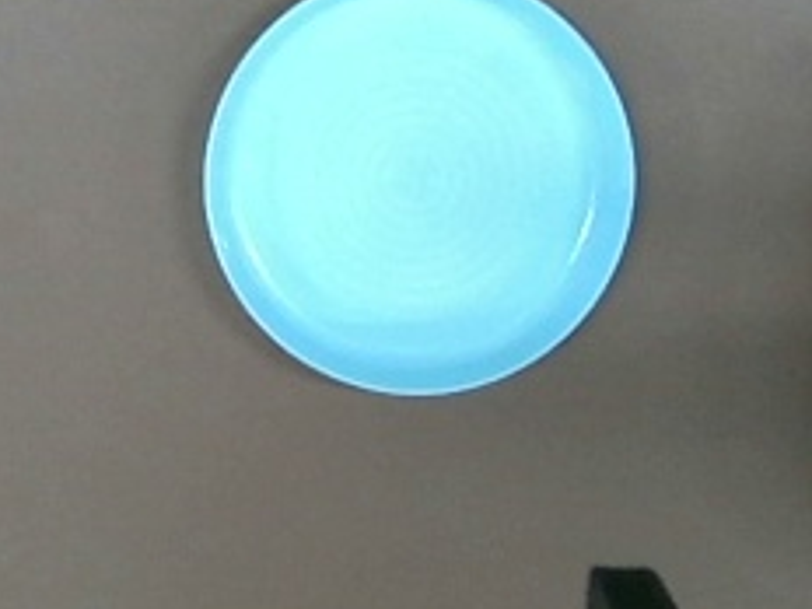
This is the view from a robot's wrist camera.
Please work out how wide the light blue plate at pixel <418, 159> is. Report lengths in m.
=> Roughly 0.186 m.
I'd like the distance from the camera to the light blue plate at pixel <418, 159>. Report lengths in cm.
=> Roughly 60.0 cm.
